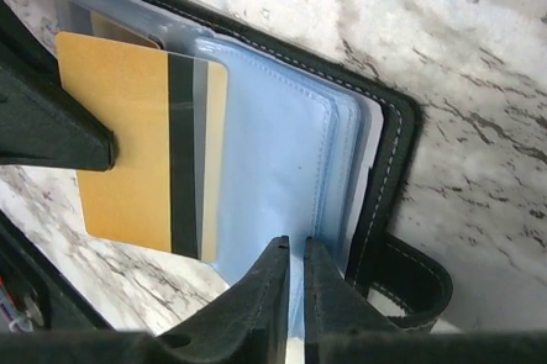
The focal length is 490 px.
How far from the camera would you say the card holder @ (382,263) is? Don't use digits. Fourteen centimetres
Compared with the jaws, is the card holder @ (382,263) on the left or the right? Right
